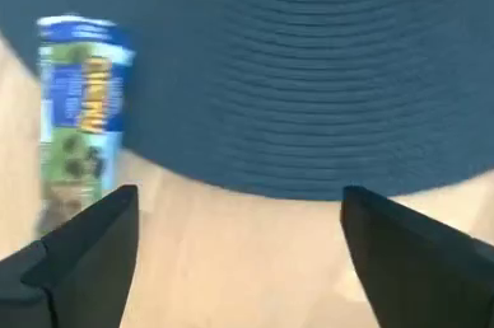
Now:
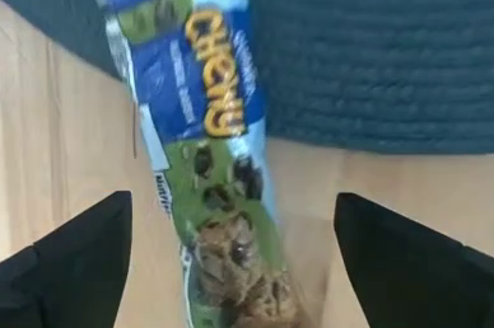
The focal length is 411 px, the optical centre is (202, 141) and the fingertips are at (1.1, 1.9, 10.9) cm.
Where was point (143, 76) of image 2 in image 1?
[53, 82]
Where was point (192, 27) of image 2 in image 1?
[88, 65]
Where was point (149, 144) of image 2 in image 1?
[42, 124]
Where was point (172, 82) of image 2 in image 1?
[67, 91]
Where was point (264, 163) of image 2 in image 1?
[110, 158]
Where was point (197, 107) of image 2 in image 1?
[76, 110]
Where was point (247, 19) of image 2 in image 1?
[127, 73]
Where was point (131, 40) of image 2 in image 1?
[54, 60]
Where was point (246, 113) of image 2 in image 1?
[107, 123]
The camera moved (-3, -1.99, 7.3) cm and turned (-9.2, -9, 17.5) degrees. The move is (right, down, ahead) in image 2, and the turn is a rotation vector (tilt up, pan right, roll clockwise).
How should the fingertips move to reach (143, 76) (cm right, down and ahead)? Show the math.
Same point in image 1: (53, 82)
Lens distortion: small
Corrected for the turn = (53, 82) rotated by (9.2, 9, -17.5) degrees = (99, 56)
Parallax in x = 99 - 143 = -44 px
Pixels from centre = 99 - 202 = -103 px
Depth = (focal length * move right - pixels from centre * move ahead) / parallax = (411 * (-3) - (-103) * 7.3) / (-44) = (-1233 - (-751.9)) / (-44) = -481.1 / (-44) = 10.9 cm
Right of the camera = (x - centre x) * depth / focal length = (143 - 202) * 10.9 / 411 = -1.6 cm
Down from the camera = (y - centre y) * depth / focal length = (76 - 141) * 10.9 / 411 = -1.7 cm
Offset = (right, down, depth) - fingertips = (-1.6, -1.7, 10.9) - (1.1, 1.9, 10.9) = (-2.7, -3.6, 0.0) cm
Would closing now pinch that exact spot? no
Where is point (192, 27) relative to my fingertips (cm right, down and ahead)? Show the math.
Same point in image 1: (88, 65)
Lens distortion: small
Corrected for the turn = (88, 65) rotated by (9.2, 9, -17.5) degrees = (124, 28)
Parallax in x = 124 - 192 = -68 px
Pixels from centre = 124 - 202 = -78 px
Depth = (focal length * move right - pixels from centre * move ahead) / parallax = (411 * (-3) - (-78) * 7.3) / (-68) = (-1233 - (-569.4)) / (-68) = -663.6 / (-68) = 9.8 cm
Right of the camera = (x - centre x) * depth / focal length = (192 - 202) * 9.8 / 411 = -0.2 cm
Down from the camera = (y - centre y) * depth / focal length = (27 - 141) * 9.8 / 411 = -2.7 cm
Offset = (right, down, depth) - fingertips = (-0.2, -2.7, 9.8) - (1.1, 1.9, 10.9) = (-1.3, -4.6, -1.1) cm
Would closing now pinch that exact spot? no
